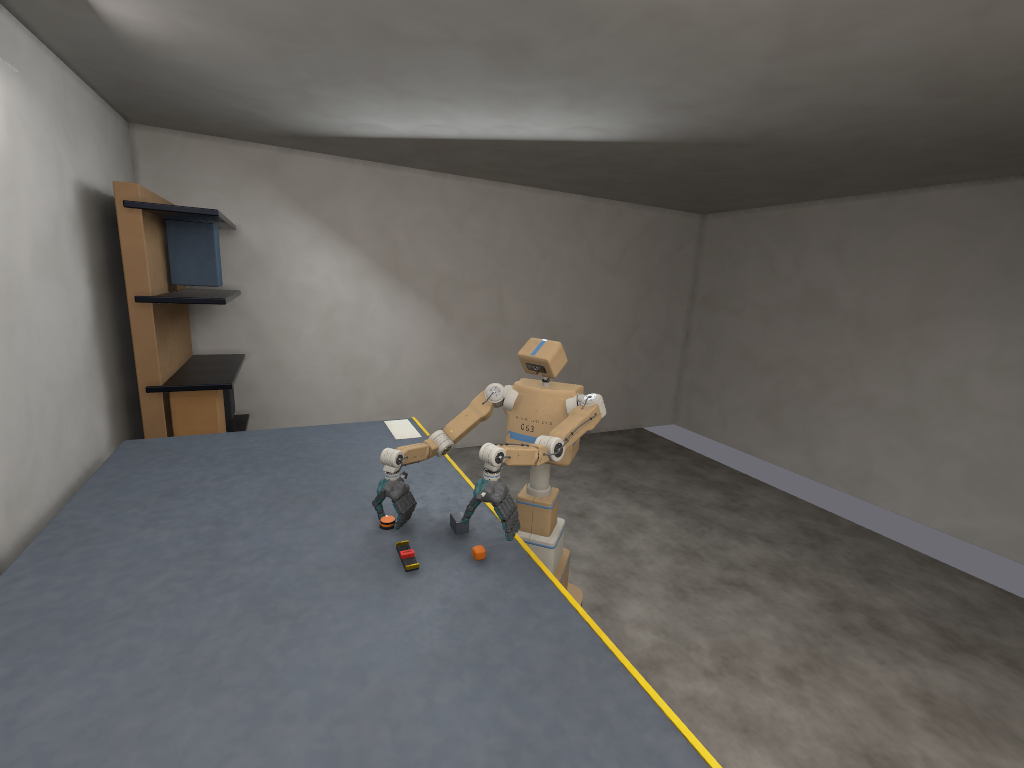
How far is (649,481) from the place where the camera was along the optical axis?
4.608 meters

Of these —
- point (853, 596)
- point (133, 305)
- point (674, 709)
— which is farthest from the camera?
point (853, 596)

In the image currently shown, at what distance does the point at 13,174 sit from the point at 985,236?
236.70 inches

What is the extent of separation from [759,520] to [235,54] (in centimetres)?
473.6

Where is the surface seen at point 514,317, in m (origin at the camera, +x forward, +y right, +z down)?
(5.131, 0.028, -0.742)

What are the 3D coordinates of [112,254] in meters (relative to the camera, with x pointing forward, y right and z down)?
(2.965, -2.575, -0.835)

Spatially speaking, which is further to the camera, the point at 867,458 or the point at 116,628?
the point at 867,458

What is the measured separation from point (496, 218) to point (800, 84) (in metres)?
3.045

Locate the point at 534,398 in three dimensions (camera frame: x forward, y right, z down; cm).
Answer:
(214.3, 10.5, 6.8)

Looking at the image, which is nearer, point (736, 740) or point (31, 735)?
point (31, 735)

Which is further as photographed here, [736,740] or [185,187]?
[185,187]

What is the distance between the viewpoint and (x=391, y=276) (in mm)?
4459

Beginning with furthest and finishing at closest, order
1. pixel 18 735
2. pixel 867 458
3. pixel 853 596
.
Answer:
pixel 867 458 > pixel 853 596 > pixel 18 735

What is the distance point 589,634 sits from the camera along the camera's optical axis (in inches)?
54.95

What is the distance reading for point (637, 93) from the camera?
7.794 feet

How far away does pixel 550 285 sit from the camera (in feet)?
17.188

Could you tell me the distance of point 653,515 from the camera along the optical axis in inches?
154.41

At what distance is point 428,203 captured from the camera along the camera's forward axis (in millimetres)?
4458

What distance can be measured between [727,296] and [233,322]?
17.718ft

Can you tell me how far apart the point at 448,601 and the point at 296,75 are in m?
2.649

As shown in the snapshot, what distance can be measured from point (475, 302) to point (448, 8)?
3220 millimetres

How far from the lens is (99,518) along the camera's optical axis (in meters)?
1.861

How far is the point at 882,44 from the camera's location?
5.879ft
